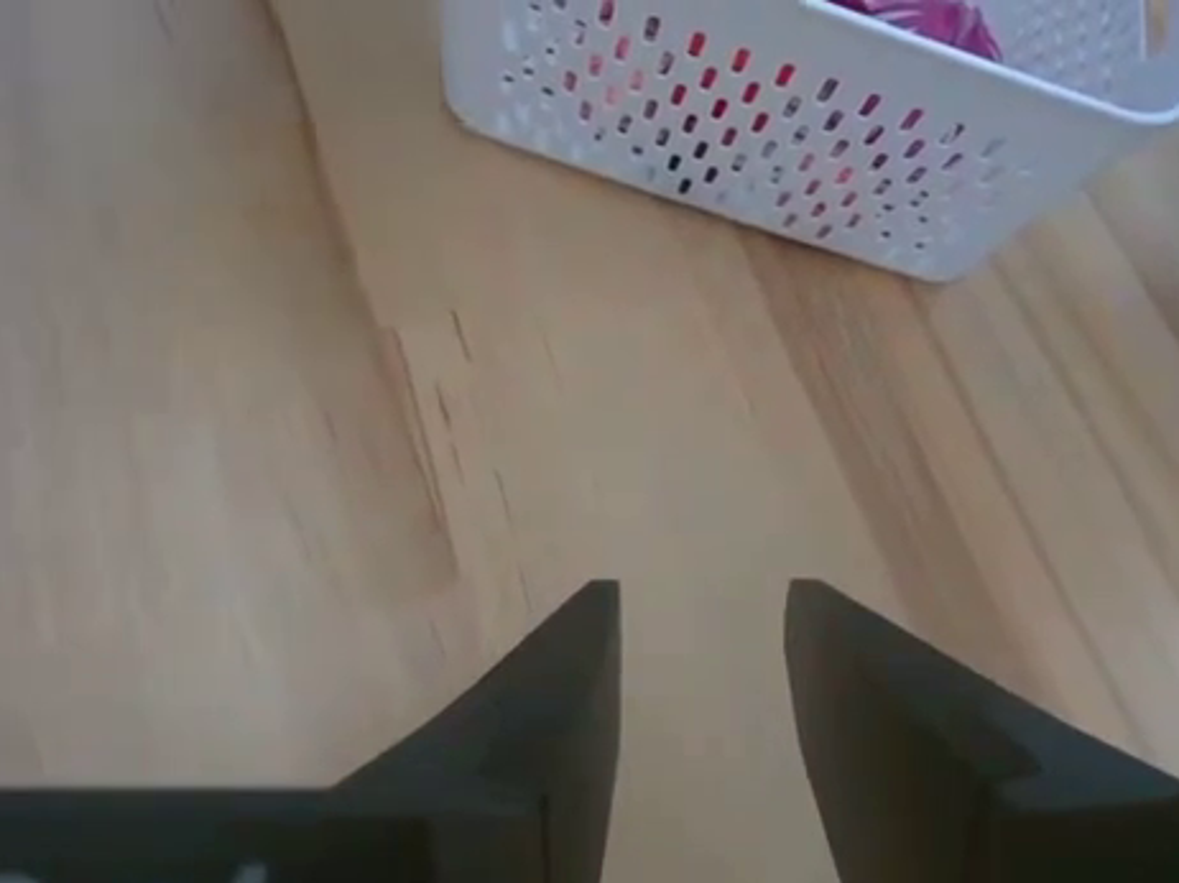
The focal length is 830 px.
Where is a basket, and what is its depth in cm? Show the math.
Position in the image: (771, 111)
Edge pixels: (496, 140), (1141, 140)
Apparent size = 1141 - 496 = 645 px
Physical size ≈ 16.6 cm
Distance from the camera = focal length × physical size / apparent size = 830 × 16.6 / 645 = 21.4 cm
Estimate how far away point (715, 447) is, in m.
0.228
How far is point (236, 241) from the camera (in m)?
0.218
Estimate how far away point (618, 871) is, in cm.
18.6
